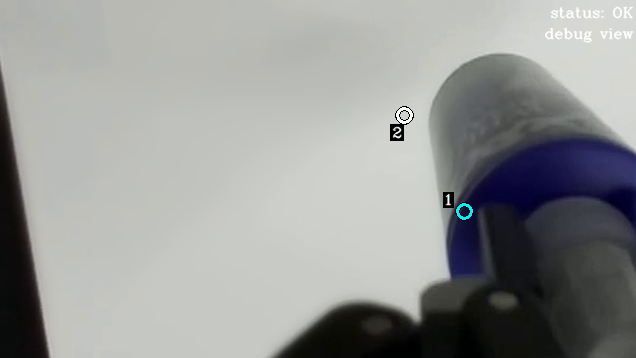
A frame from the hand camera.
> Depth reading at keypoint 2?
Around 498 millimeters
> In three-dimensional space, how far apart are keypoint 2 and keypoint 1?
Around 330 millimeters
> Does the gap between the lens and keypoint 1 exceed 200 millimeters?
No
